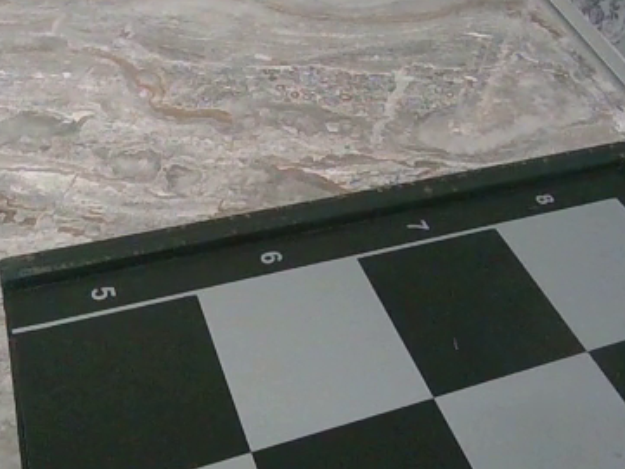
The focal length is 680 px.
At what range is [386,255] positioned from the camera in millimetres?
167

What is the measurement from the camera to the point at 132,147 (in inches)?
9.54

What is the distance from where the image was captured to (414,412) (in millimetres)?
137

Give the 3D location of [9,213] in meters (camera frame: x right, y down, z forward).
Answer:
(-0.098, -0.007, 0.215)

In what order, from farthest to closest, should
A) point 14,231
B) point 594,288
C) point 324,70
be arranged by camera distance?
point 324,70, point 14,231, point 594,288

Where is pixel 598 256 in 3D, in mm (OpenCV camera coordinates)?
(72, 6, 174)

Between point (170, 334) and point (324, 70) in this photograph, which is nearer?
point (170, 334)

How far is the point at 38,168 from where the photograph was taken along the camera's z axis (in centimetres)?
23.0

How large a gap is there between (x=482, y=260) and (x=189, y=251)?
0.072 m

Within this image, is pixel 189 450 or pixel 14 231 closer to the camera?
pixel 189 450

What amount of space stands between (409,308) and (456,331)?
11mm

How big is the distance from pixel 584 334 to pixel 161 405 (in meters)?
0.095

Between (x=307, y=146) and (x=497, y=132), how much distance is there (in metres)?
0.078

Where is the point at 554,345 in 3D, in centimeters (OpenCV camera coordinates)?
(5.4, 2.5, 15.3)

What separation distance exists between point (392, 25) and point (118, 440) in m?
0.251

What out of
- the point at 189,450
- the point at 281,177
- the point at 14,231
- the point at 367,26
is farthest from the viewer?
the point at 367,26

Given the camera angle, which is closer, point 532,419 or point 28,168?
point 532,419

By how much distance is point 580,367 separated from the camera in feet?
0.490

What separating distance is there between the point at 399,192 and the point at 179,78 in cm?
13.4

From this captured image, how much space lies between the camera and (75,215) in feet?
0.713

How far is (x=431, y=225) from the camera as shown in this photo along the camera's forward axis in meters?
0.176

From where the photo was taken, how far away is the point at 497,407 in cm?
14.0

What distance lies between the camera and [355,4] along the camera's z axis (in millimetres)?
331
